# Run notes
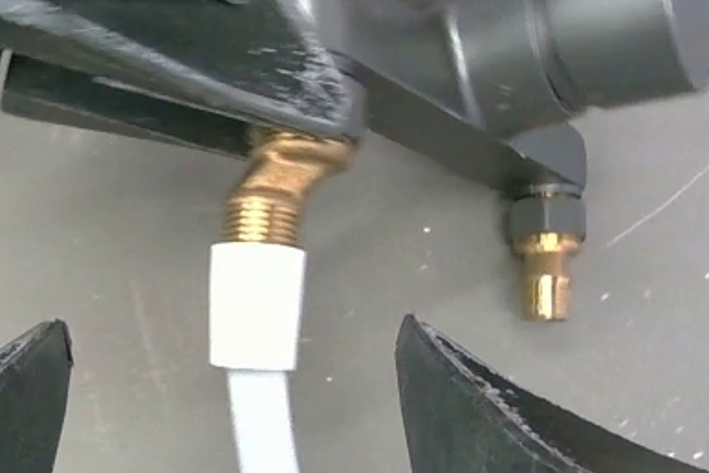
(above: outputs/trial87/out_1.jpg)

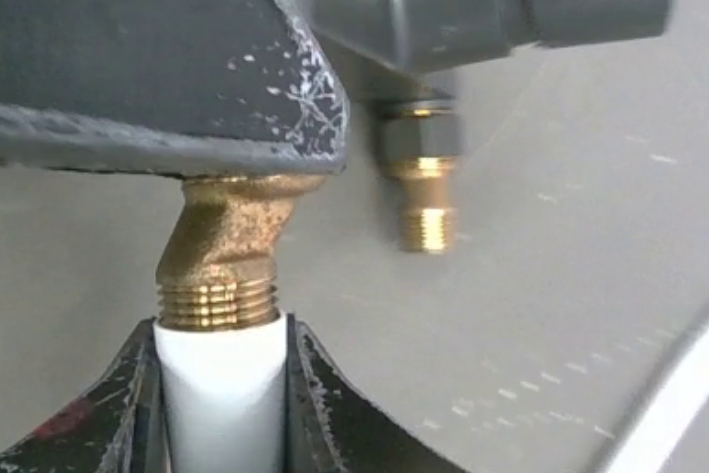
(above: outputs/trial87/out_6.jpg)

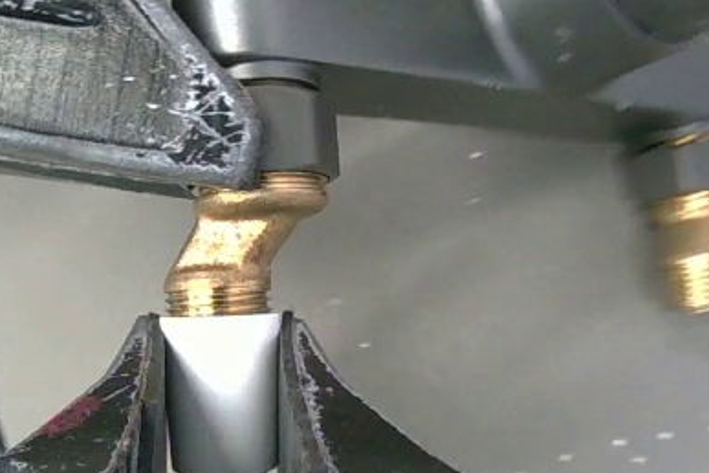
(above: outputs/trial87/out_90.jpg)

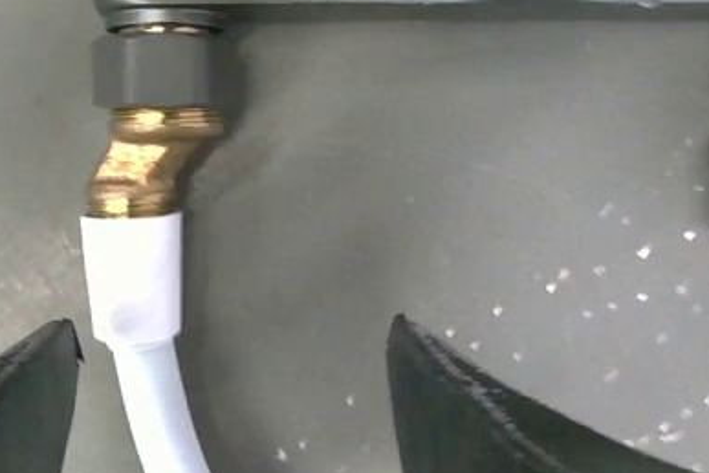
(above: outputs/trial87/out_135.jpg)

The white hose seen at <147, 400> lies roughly 1.3 inches from the fingertips.
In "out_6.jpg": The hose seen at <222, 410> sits 2.0 inches from the gripper's fingertips.
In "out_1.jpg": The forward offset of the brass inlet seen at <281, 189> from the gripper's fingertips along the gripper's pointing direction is 1.5 inches.
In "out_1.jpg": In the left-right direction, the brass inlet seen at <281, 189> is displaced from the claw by 0.4 inches to the right.
